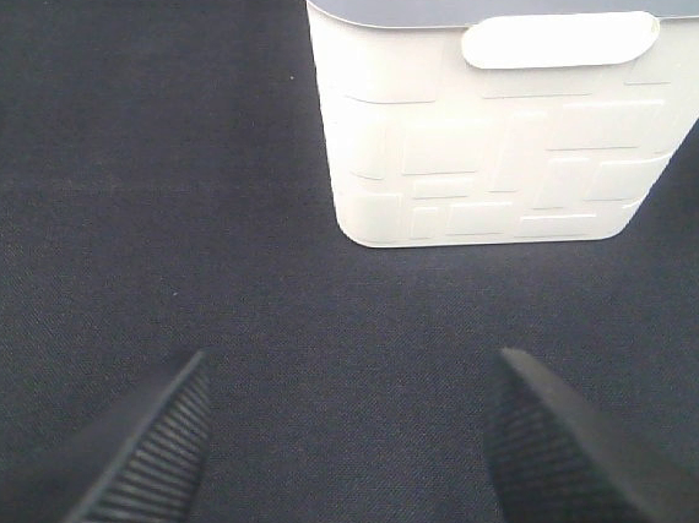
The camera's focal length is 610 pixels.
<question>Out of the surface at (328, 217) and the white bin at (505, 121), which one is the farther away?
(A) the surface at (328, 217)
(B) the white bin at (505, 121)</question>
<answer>(A) the surface at (328, 217)</answer>
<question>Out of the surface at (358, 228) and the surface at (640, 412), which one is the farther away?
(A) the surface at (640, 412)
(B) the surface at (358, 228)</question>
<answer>(B) the surface at (358, 228)</answer>
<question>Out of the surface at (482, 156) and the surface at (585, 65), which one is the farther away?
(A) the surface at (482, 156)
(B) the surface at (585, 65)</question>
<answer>(A) the surface at (482, 156)</answer>
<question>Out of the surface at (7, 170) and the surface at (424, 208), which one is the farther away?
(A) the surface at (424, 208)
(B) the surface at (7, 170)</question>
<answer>(B) the surface at (7, 170)</answer>
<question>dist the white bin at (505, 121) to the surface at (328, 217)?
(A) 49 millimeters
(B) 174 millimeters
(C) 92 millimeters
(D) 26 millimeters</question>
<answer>(B) 174 millimeters</answer>
